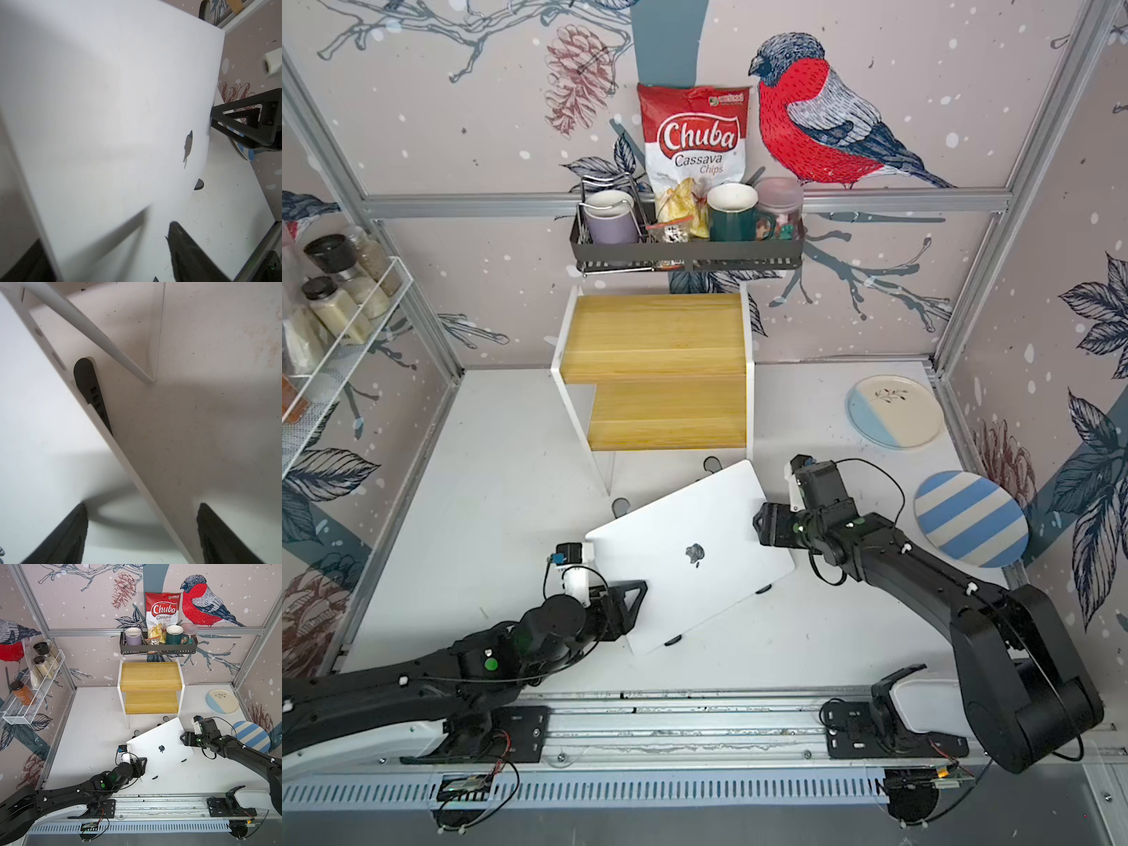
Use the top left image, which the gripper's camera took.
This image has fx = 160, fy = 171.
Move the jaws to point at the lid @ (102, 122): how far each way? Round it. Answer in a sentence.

Aligning the claw with the lid @ (102, 122) in the tool frame takes 1 cm to the left and 7 cm up.

